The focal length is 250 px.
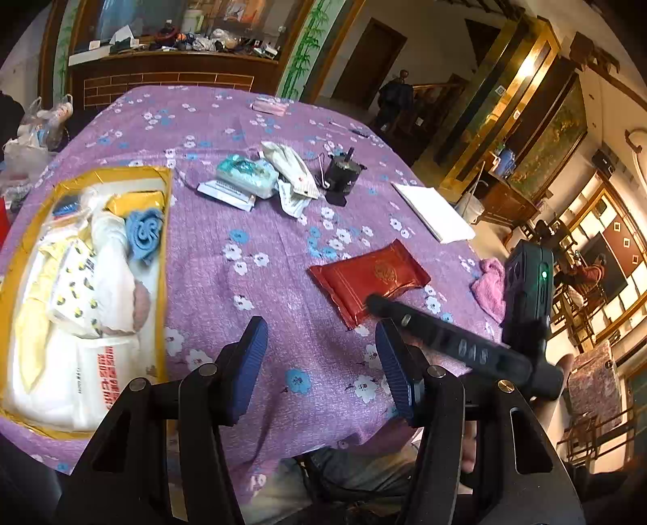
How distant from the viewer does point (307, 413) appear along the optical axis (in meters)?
0.167

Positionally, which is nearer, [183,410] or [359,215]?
[183,410]

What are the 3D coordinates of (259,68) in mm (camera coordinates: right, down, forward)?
(-307, -981, 933)

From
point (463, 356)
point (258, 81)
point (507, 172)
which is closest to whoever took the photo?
point (463, 356)

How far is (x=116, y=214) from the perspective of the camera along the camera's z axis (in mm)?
190

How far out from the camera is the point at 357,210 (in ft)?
1.355

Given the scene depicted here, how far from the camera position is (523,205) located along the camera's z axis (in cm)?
280.1

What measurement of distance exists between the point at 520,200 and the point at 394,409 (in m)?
3.884

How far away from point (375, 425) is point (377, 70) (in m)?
4.999

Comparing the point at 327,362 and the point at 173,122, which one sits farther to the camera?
the point at 173,122

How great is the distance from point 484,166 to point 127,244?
259.4 cm

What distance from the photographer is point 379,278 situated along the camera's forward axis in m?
0.292

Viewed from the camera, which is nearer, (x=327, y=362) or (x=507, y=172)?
(x=327, y=362)

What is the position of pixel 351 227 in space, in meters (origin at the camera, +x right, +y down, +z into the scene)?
(0.047, -0.056, 0.375)

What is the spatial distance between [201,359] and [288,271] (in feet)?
0.444

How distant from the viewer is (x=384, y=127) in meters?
2.999

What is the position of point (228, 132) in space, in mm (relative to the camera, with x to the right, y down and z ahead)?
(-187, -269, 430)

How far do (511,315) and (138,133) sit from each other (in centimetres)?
60.1

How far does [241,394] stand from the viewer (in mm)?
76

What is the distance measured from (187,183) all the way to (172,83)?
103.3 centimetres

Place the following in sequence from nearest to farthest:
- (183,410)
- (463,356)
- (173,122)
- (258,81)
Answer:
(183,410) < (463,356) < (173,122) < (258,81)

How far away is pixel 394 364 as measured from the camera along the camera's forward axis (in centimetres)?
8.9

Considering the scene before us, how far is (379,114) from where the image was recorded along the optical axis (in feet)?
9.459
